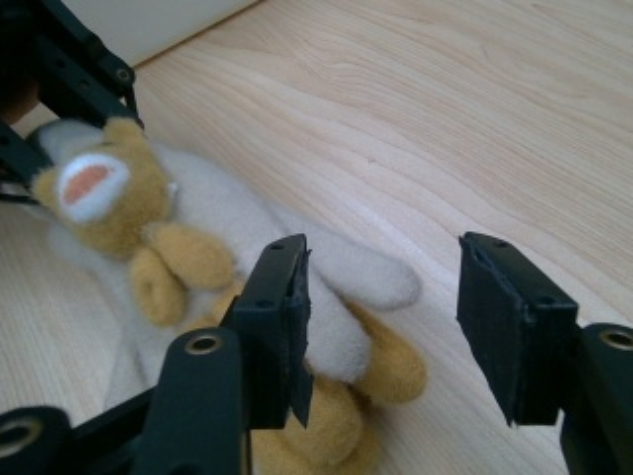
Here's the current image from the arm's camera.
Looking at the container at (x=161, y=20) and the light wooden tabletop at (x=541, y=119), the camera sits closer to the light wooden tabletop.
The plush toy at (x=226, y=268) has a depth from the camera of 6.3 in.
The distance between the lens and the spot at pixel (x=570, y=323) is 2.6 in.
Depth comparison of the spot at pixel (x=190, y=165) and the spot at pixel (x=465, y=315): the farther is the spot at pixel (x=190, y=165).
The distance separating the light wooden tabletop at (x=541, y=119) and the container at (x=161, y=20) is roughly 10.4 in.
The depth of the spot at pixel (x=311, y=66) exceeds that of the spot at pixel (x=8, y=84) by 4.3 in.
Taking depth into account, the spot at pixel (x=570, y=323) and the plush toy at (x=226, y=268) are 4.7 in apart.
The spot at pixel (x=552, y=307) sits 2.6 in from the camera.
